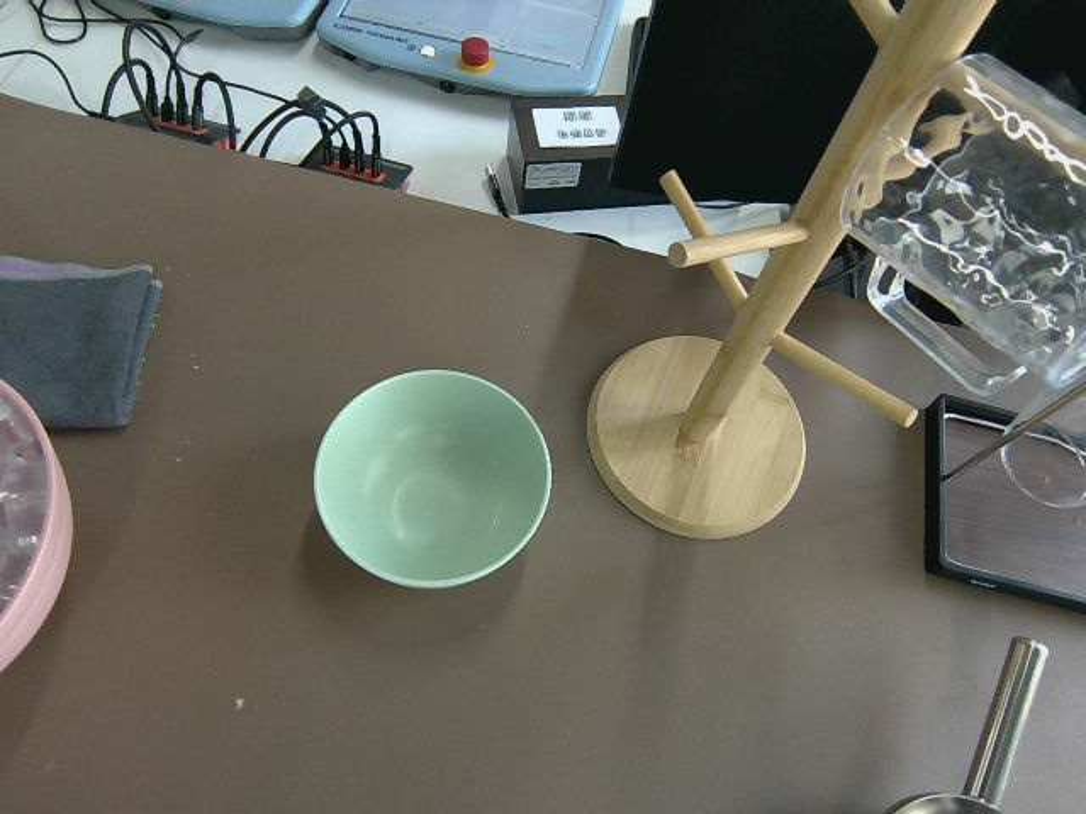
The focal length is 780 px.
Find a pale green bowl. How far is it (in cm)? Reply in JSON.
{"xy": [431, 475], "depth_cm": 49.4}
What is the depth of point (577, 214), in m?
0.762
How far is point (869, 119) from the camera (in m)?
0.289
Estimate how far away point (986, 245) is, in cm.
27.1
